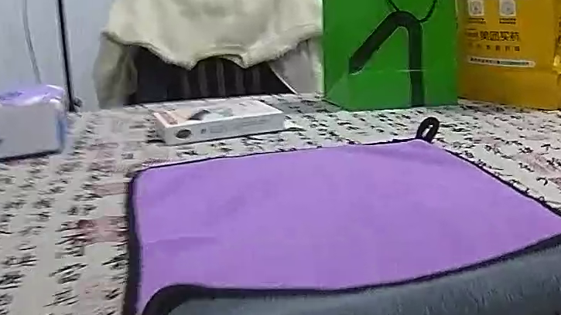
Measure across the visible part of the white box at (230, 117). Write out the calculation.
Actual size ≈ 13.5 cm
Edges: (156, 126), (280, 111)
Size in pixels = √((280 - 156)² + (126 - 111)²) = 125 px
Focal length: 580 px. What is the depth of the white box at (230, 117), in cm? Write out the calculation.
Depth = focal length · actual size / size in pixels = 580 · 13.5 / 125 = 62.6 cm
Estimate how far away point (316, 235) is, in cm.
33.7
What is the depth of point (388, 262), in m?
0.298
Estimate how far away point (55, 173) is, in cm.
52.7
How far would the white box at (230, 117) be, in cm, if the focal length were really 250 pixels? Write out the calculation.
Depth = focal length · actual size / size in pixels = 250 · 13.5 / 125 = 27.0 cm
